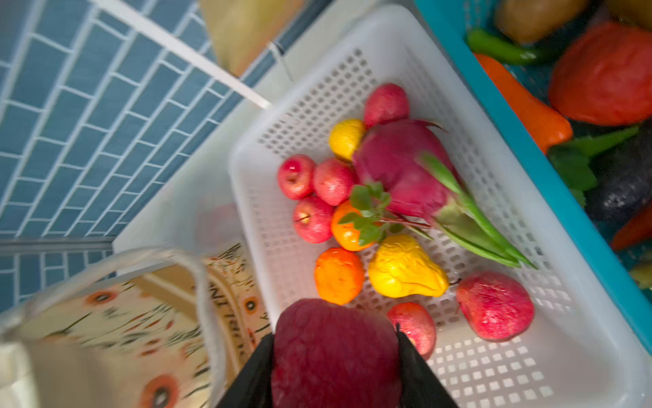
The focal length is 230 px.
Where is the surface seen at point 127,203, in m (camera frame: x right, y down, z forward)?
(-0.576, -0.024, 0.650)

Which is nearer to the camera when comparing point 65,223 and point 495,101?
point 495,101

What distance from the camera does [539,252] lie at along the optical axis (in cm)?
17.3

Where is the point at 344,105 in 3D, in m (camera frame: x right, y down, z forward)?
(0.018, -0.132, 0.303)

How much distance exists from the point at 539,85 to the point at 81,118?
0.699 meters

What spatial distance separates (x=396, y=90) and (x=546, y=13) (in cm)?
14.3

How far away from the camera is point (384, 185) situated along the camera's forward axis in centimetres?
23.0

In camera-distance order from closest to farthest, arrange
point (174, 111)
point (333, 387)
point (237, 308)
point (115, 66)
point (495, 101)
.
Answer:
point (333, 387) < point (495, 101) < point (237, 308) < point (115, 66) < point (174, 111)

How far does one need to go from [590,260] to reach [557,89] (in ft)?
0.484

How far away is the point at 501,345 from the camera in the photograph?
0.707 ft

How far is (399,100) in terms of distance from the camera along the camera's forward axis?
0.867 ft

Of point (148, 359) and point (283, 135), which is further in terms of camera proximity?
point (283, 135)

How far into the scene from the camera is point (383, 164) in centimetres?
22.7

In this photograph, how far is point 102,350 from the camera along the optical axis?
7.16 inches

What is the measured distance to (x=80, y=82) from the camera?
0.370m

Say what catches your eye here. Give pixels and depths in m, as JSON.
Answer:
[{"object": "yellow pear", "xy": [401, 269], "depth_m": 0.236}, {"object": "teal basket", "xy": [511, 141], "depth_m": 0.172}, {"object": "pink dragon fruit", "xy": [398, 169], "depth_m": 0.218}, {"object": "white basket", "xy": [352, 53], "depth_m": 0.254}, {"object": "dark red fruit", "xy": [335, 353], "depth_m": 0.074}]

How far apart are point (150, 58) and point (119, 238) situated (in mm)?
569

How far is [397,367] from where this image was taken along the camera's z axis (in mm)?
78
